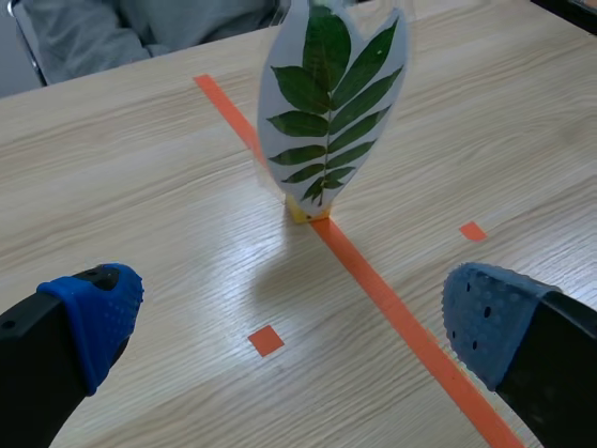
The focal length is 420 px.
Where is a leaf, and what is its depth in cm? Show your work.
Position in the image: (302, 91)
Opposite edges: (288, 99), (312, 78)
Size in pixels = √((312 − 288)² + (99 − 78)²) = 32 px
Real size ≈ 1.9 cm
Distance = focal length × real size / size in pixels = 420 × 1.9 / 32 = 24.9 cm
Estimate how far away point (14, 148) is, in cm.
42.7
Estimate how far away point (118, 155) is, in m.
0.424
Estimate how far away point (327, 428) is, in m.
0.283
